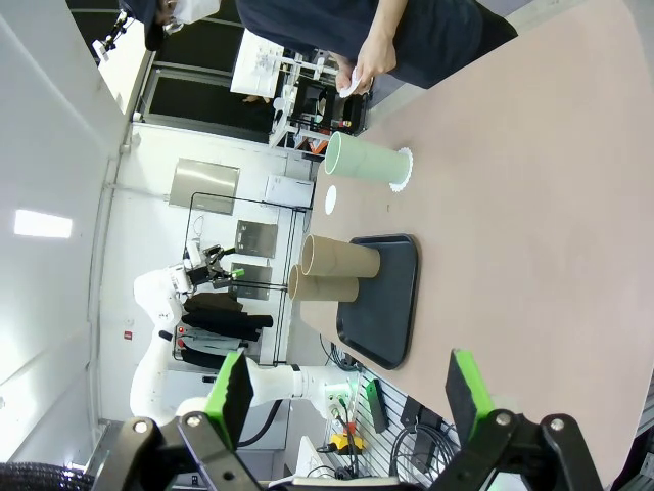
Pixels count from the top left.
What's the distance to the spot at (561, 51) from the camera position?
=> 0.36 metres
What's the distance to the spot at (78, 128) from the camera position?
=> 2.70 metres
What's the distance to the spot at (367, 60) from the camera position?
=> 0.72 metres
What's the distance to the spot at (170, 60) from the camera position?
=> 4.21 metres
What's the distance to the spot at (89, 147) from the camera position?
=> 3.08 metres
